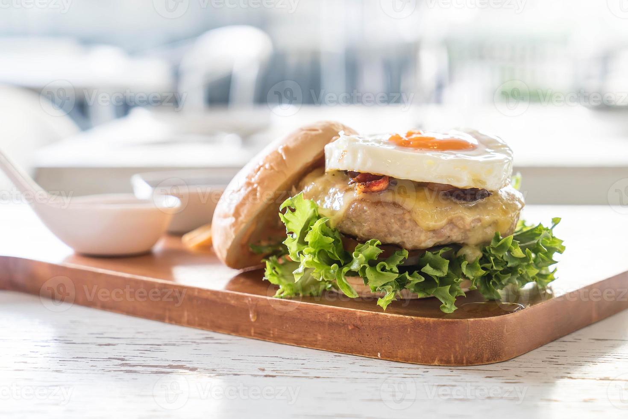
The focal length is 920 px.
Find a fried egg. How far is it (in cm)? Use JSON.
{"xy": [426, 157], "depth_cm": 42.4}
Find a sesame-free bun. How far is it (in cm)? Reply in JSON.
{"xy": [267, 193], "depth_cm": 45.9}
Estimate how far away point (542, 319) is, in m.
0.42
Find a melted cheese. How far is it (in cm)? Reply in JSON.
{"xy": [418, 203], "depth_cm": 43.2}
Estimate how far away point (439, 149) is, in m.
0.44
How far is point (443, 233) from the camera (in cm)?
43.2
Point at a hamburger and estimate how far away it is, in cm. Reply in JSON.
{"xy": [382, 217], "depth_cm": 43.5}
